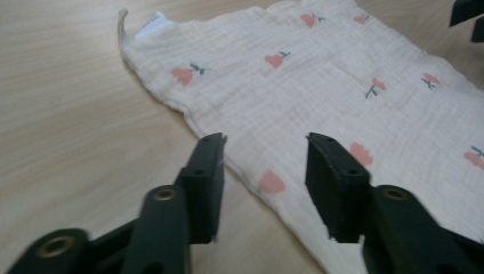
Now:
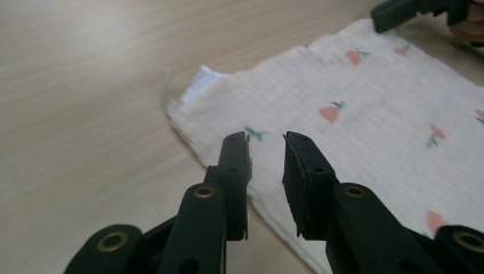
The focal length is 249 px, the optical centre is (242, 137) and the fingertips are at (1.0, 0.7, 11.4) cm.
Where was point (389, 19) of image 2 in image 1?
out of view
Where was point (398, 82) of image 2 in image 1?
[350, 44]
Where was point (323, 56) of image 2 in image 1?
[278, 17]
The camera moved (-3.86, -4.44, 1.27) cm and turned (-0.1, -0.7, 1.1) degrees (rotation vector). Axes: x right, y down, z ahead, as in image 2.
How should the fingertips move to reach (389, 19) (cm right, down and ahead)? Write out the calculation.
Match in image 1: out of view, so can't triangulate
Depth ~ 26.5 cm
Right of the camera ~ 15.9 cm
Down from the camera ~ -12.7 cm
From the fingertips = (right, down, depth) - fingertips = (15.9, -12.7, 26.5) - (1.0, 0.7, 11.4) = (14.9, -13.4, 15.1) cm
Is that point where the fingertips would close? no
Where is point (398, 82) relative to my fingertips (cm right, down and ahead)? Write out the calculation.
Match in image 1: (350, 44)
Lens distortion: small
Corrected for the turn = (350, 44) rotated by (0.1, 0.7, -1.1) degrees = (352, 41)
Disparity in x = 352 - 398 = -46 px
Pixels from centre = 352 - 242 = 110 px
Depth = (focal length * move right - pixels from centre * move ahead) / disparity = (249 * (-3.86) - 110 * 1.27) / (-46) = (-961.14 - 139.7) / (-46) = -1100.84 / (-46) = 23.9 cm
Right of the camera ~ 15.2 cm
Down from the camera ~ -5.3 cm
From the fingertips = (right, down, depth) - fingertips = (15.2, -5.3, 23.9) - (1.0, 0.7, 11.4) = (14.2, -6.0, 12.5) cm
Is that point where the fingertips would close? no
